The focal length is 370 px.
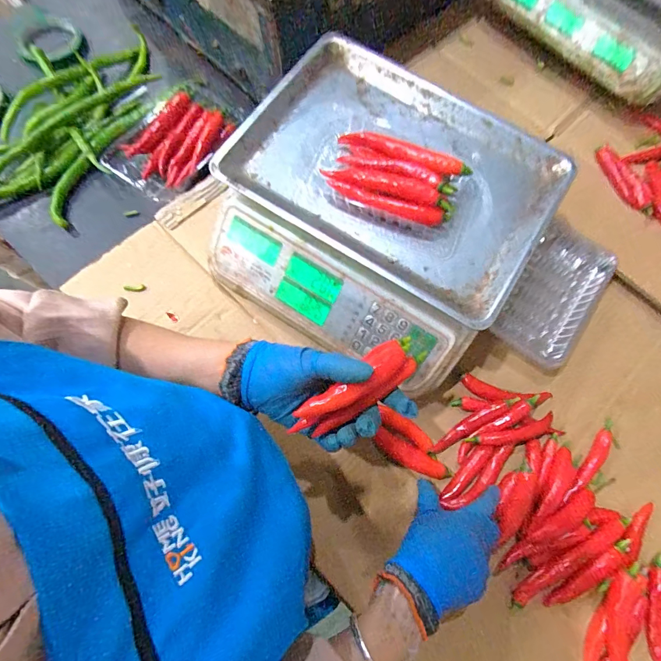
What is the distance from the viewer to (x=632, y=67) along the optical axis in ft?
1.745

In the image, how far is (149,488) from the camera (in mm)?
191

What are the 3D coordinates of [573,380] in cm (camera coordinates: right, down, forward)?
(31.2, 6.4, 44.7)

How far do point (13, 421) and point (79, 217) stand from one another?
0.459 meters

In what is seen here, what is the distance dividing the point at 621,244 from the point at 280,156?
1.496 feet

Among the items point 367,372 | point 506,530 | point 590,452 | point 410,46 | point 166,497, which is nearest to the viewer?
point 166,497

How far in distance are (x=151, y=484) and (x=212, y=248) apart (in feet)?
1.096

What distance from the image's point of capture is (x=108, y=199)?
53.8cm

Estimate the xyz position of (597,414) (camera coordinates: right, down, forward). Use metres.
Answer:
(0.336, 0.106, 0.434)

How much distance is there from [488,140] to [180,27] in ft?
1.705

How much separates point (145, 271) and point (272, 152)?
228mm

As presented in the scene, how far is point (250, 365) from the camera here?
32.7 cm

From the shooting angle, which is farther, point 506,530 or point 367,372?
point 506,530

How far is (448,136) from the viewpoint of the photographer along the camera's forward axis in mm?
443

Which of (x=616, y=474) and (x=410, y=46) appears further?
(x=410, y=46)

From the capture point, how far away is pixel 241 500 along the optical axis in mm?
241

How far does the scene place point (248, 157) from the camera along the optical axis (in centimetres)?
42.7

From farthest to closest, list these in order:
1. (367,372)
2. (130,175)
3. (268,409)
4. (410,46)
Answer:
(410,46), (130,175), (268,409), (367,372)

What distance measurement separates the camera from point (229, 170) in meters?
0.413

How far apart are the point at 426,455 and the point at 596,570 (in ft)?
0.677

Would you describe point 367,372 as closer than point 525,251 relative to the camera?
Yes

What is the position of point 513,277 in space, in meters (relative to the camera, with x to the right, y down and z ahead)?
(0.188, -0.053, 0.366)

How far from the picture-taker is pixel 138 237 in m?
0.518
